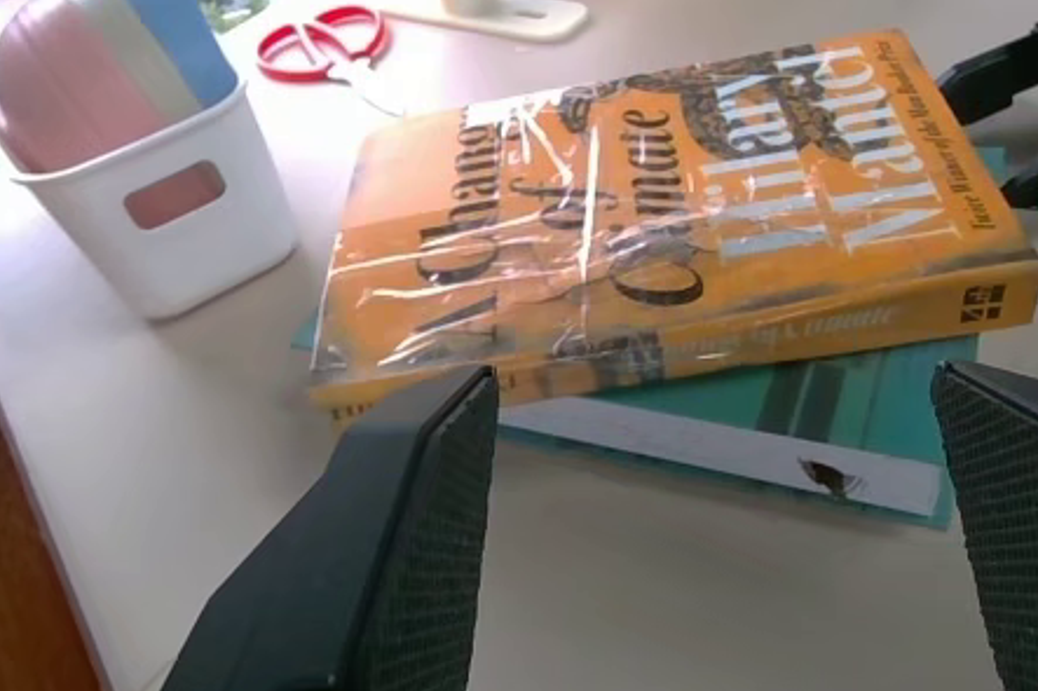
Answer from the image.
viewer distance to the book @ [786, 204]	30.5 cm.
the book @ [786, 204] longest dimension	22.6 cm.
